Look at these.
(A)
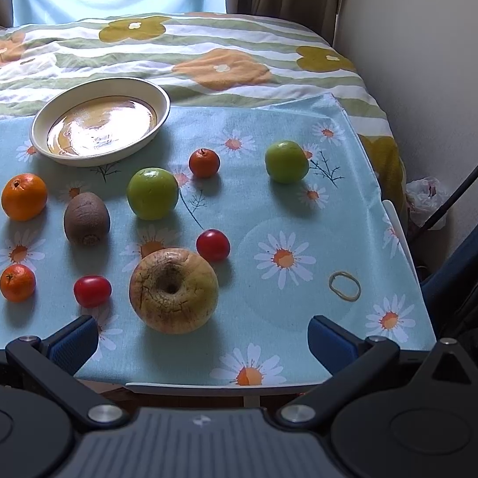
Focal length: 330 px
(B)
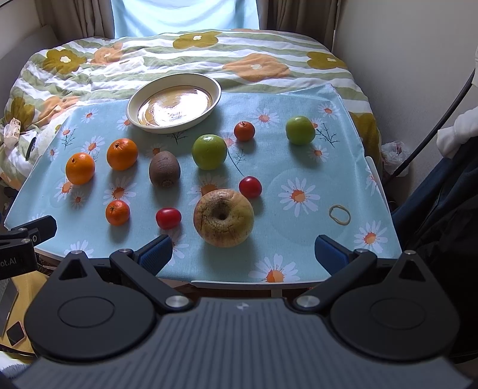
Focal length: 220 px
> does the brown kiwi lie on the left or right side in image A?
left
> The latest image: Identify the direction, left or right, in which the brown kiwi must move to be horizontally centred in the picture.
right
